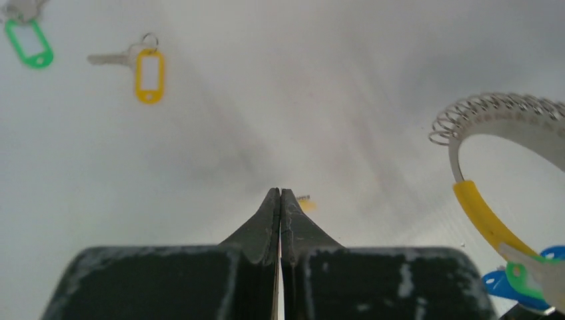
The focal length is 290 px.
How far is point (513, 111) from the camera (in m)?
0.166
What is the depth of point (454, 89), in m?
0.287
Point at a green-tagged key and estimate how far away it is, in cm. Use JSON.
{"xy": [26, 37], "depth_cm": 23.5}
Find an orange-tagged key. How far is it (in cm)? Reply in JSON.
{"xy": [150, 73], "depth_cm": 24.5}
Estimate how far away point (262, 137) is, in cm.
25.0
